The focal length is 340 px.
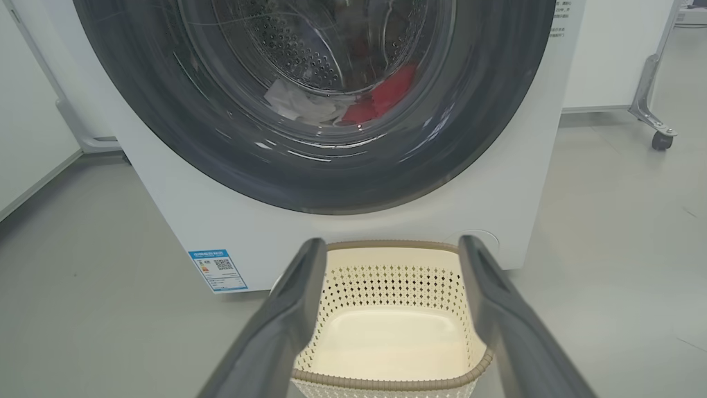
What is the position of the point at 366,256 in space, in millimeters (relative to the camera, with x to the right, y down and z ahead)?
(22, 94, 556)

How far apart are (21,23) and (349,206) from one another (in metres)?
1.136

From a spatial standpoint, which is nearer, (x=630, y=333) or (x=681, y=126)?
(x=630, y=333)

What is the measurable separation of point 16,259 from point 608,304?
1.308m

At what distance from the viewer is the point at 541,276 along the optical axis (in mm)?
614

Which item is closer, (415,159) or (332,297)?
(415,159)

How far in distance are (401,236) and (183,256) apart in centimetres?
52.4

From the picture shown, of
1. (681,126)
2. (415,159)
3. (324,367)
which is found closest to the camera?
(415,159)

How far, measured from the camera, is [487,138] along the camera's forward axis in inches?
15.96

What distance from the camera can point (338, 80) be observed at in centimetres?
49.8

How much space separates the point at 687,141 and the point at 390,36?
1091mm

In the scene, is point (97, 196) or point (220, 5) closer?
point (220, 5)

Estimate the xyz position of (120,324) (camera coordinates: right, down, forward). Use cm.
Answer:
(-43.7, 23.6, 66.3)

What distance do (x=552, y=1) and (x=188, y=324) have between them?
726 mm

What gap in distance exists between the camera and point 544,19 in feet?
1.054

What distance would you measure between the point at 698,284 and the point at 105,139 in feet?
5.408

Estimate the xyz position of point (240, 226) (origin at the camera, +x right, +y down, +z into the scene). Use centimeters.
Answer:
(-17.6, 4.4, 55.5)

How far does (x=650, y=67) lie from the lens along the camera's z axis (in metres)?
0.911

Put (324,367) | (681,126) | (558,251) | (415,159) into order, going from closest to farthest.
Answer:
(415,159) < (324,367) < (558,251) < (681,126)

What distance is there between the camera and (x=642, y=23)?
846 millimetres

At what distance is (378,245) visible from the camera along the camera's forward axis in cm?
54.7

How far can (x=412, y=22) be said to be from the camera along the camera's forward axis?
41.5 cm

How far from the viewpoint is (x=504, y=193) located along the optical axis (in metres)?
0.499
